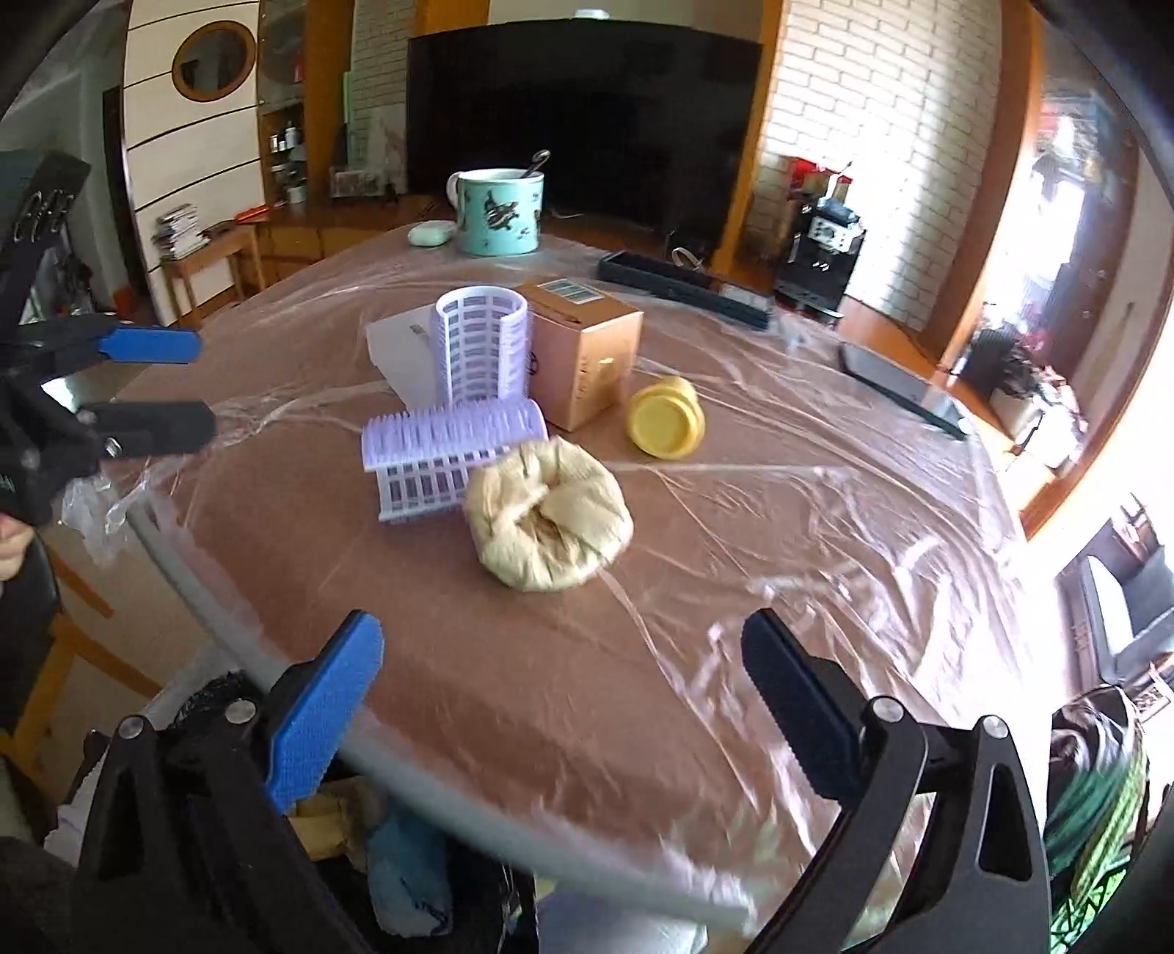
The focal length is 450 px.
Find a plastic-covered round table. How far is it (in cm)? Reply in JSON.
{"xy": [770, 558], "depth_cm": 18.6}
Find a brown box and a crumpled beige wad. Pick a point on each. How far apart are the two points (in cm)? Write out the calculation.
Brown box: pixel (587, 351), depth ≈ 19.8 cm
Crumpled beige wad: pixel (548, 515), depth ≈ 15.8 cm
Difference in the image plane ≈ 7.4 cm
Depth difference = 19.8 - 15.8 = 4.0 cm
Distance = √(difference in the image plane² + depth difference²) = √(7.4² + 4.0²) = 8.4 cm
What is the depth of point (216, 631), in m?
0.120
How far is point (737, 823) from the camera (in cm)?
11.3
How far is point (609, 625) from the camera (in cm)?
16.0
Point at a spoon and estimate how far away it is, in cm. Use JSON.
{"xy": [539, 159], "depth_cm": 31.4}
